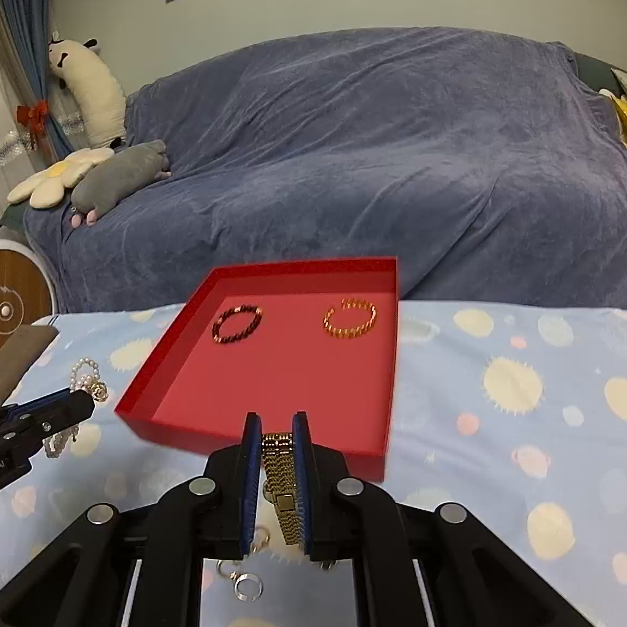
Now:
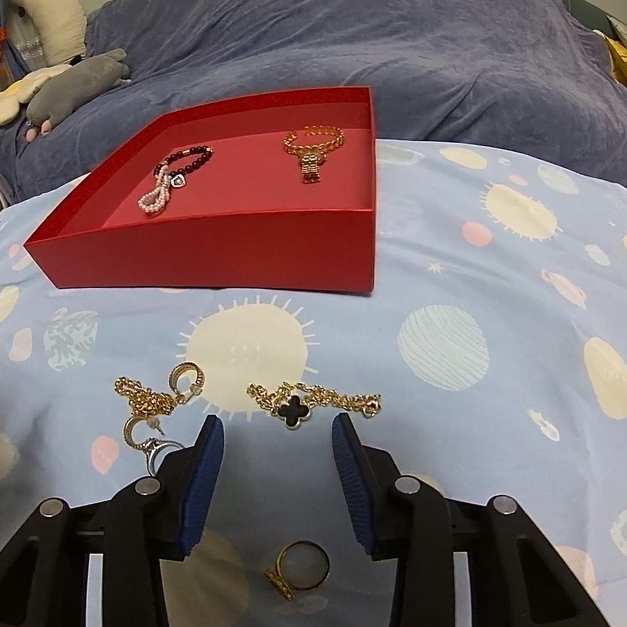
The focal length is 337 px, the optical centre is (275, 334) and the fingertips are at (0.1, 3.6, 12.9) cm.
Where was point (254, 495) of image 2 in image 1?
[300, 606]
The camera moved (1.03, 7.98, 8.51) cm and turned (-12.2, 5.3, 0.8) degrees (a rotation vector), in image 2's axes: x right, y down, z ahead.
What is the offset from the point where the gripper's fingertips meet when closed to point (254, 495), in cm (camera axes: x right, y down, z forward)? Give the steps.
Same point in image 1: (300, 606)
Lens distortion: too large to triangulate
Depth ≈ 12.1 cm
Right of the camera ≈ -0.8 cm
Down from the camera ≈ 6.3 cm
From the fingertips = (right, down, depth) - fingertips = (-0.8, 6.3, 12.1) - (0.1, 3.6, 12.9) = (-0.9, 2.7, -0.8) cm
Between the fingers? no
